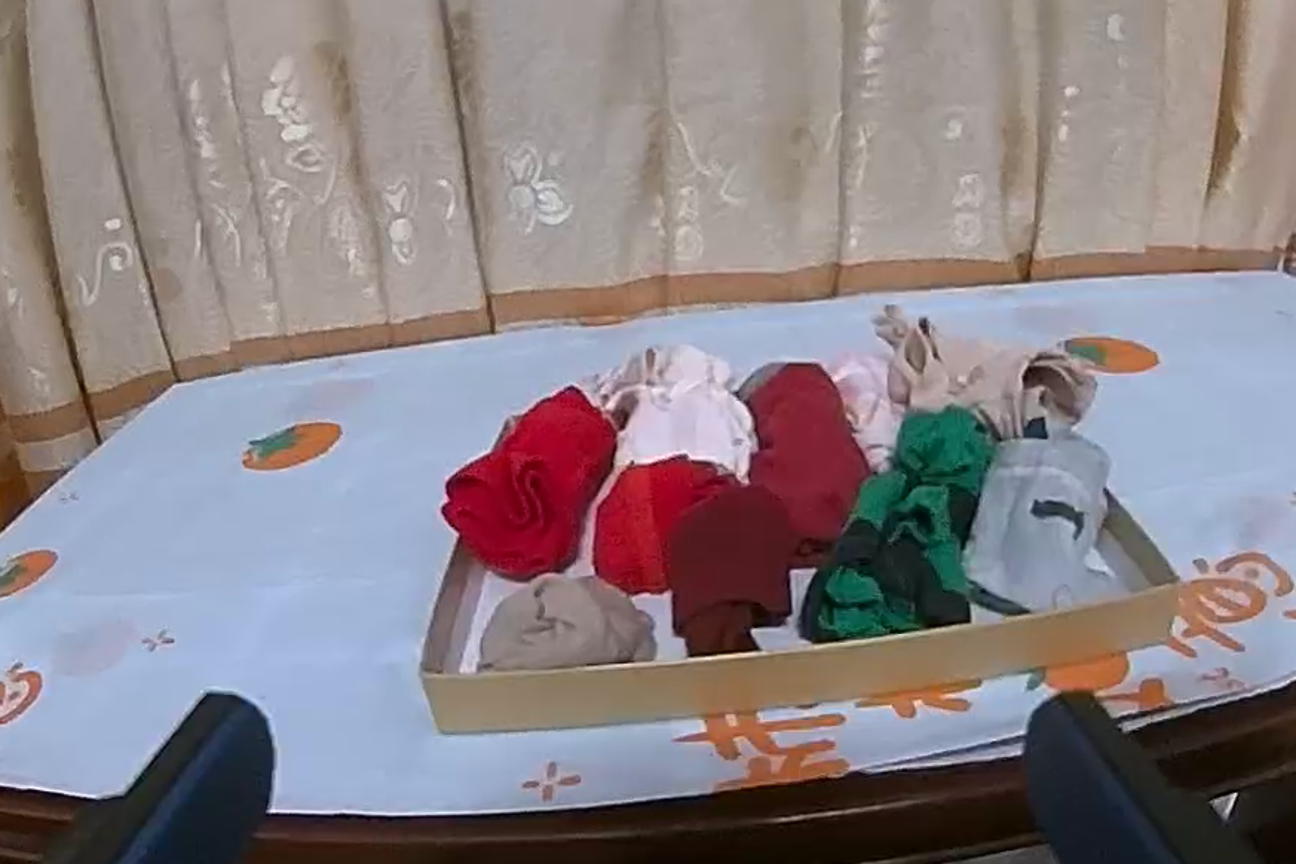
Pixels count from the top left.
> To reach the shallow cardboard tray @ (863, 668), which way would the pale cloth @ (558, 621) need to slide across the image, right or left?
right
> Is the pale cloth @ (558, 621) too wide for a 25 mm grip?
yep
